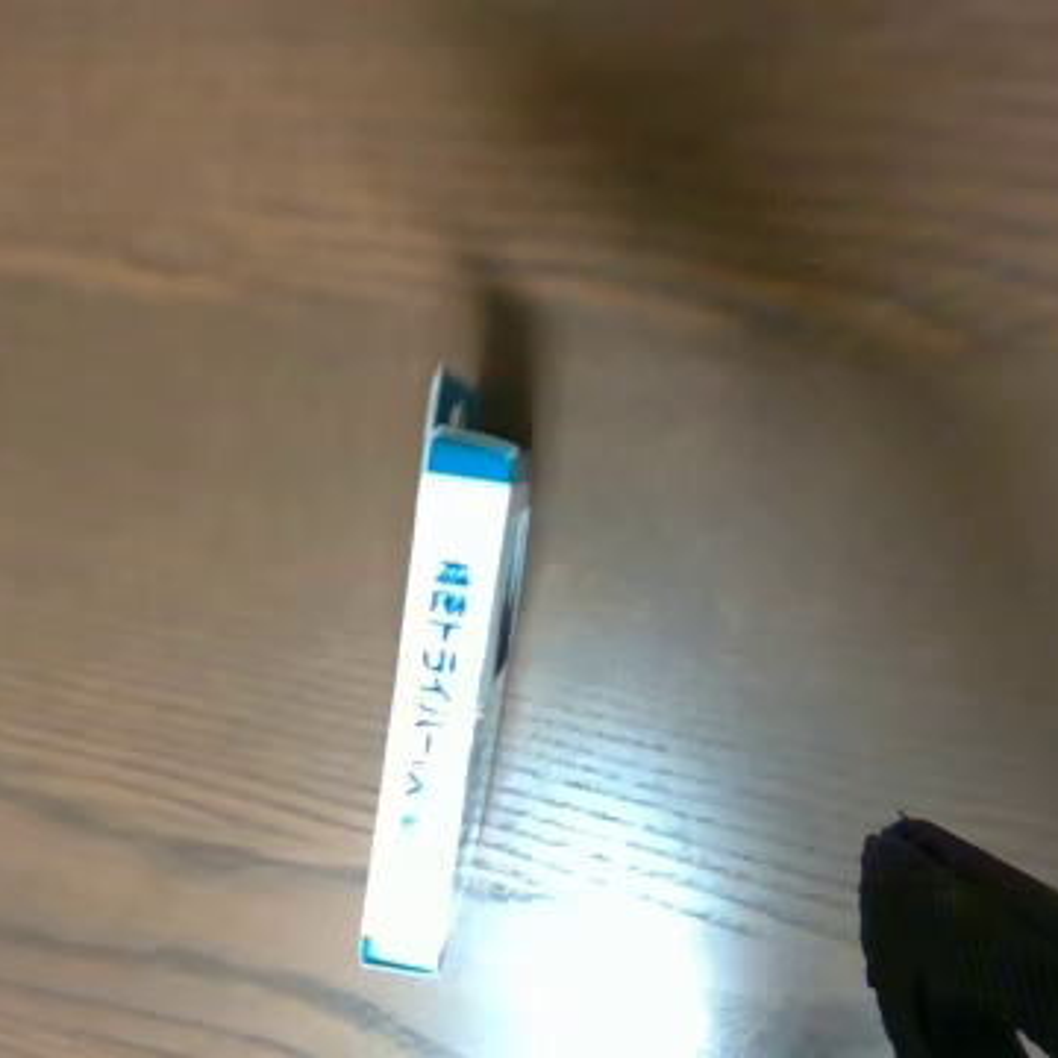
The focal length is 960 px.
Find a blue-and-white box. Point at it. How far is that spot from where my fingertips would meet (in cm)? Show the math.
Where the fingertips would meet: pixel (388, 869), depth ≈ 9.5 cm
Blue-and-white box: pixel (471, 486), depth ≈ 22.7 cm
Forward = object depth − fingertip depth = 22.7 − 9.5 = 13.2 cm
Right of the fingertips ≈ 1.8 cm
Down from the fingertips ≈ -4.4 cm
Straight-line distance = √(forward² + right² + down²) = √(13.2² + 1.8² + (-4.4)²) = 14.0 cm
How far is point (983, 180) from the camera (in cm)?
26.2
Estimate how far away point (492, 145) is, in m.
0.296
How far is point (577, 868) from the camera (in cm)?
29.9
